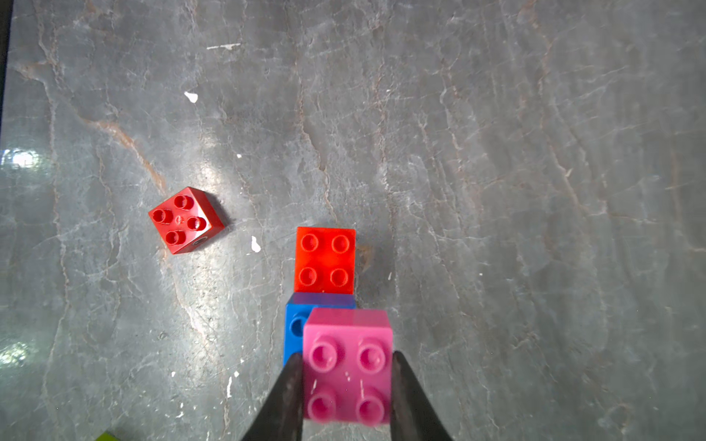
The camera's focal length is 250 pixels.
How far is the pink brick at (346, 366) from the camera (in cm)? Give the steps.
True size ≈ 3.0 cm
Edge pixels: (304, 365), (390, 368)
Size in pixels = √((390 − 304)² + (368 − 365)²) = 86 px
Depth = focal length × true size / size in pixels = 250 × 3.0 / 86 = 8.7 cm
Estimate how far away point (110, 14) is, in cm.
18.9
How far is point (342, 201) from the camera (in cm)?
19.1
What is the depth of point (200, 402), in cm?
17.9
